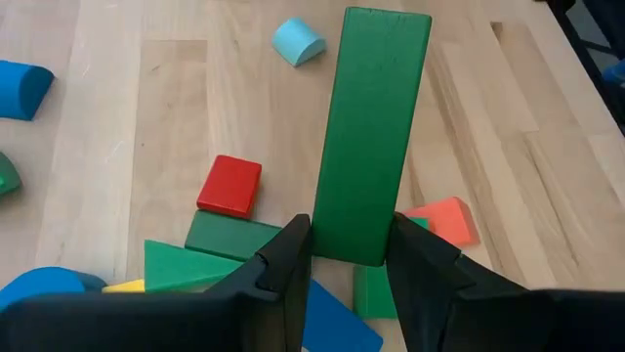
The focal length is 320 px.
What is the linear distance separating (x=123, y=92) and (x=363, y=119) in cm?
20.5

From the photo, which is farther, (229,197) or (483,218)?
(483,218)

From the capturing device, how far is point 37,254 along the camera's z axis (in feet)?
0.571

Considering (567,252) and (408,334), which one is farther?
(567,252)

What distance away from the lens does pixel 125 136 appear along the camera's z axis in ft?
0.689

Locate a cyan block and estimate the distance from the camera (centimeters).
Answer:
(297, 41), 24.9 centimeters

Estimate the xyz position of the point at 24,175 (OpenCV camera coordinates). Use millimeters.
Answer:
(-176, -2, 189)

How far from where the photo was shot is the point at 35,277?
0.475 feet

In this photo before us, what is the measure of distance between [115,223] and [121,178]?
29 mm

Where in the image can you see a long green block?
(368, 132)

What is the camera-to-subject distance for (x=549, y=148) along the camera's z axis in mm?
272

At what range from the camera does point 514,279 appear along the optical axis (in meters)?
0.218

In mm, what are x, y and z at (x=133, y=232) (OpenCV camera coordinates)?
(-108, 32, 187)

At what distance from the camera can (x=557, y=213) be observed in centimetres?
24.6

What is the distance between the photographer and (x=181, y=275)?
157 mm

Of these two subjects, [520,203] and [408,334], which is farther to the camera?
[520,203]

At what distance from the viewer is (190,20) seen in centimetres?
25.8

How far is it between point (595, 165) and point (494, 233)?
13.2 centimetres

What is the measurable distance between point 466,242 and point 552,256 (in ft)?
0.299
